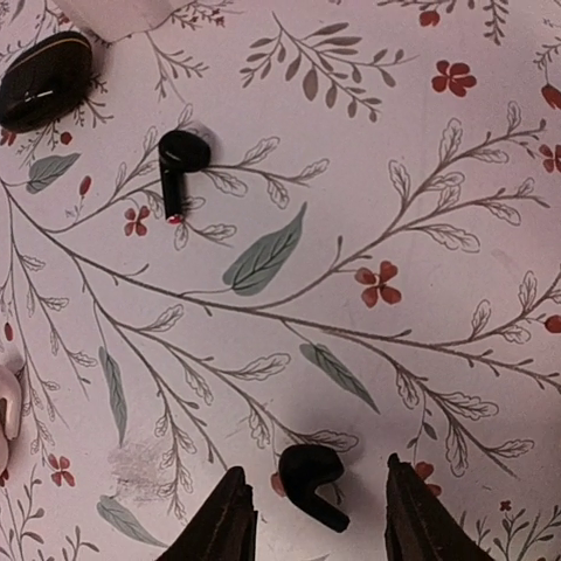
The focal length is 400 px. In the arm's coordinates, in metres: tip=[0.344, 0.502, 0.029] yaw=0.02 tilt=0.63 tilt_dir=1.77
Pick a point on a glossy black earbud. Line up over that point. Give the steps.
Glossy black earbud: at (307, 466)
Spot straight below the gripper: (323, 471)
Gap right in the image ≈ -0.005 m
Gap up in the image ≈ 0.001 m
Image right, in the arm's axes = (cos(yaw), sin(yaw)) = (cos(0.02), sin(0.02)) = (1.000, 0.020)
Image up, in the arm's axes = (-sin(yaw), cos(yaw)) = (-0.020, 1.000)
Move = gap right × image right + gap up × image up = -0.005 × (1.000, 0.020) + 0.001 × (-0.020, 1.000) = (-0.005, 0.001) m
Goal = tip + move = (0.344, 0.502) + (-0.005, 0.001) = (0.339, 0.503) m
Distance to move = √((-0.005)² + 0.001²) = 0.005 m
Lined up before moving (within 0.02 m)? 0.005 < 0.02, so yes
